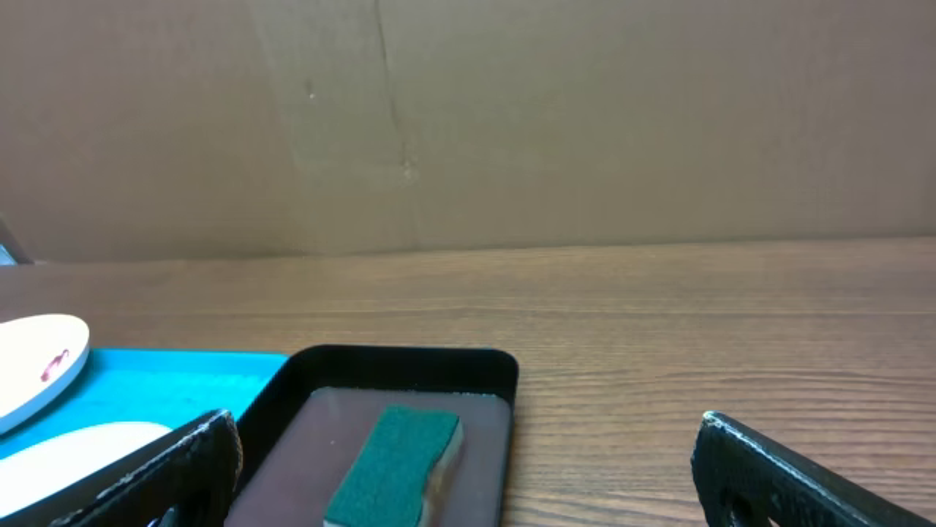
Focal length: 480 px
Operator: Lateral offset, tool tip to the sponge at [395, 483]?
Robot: I'd say 4.0 centimetres to the left.
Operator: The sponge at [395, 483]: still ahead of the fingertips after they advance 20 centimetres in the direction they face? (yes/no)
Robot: No.
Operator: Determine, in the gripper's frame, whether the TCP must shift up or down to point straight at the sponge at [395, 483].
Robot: It's down in the gripper's frame.
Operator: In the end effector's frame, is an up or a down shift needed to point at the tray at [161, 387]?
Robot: Shift down.
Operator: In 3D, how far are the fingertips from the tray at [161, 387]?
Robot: 44.0 centimetres.
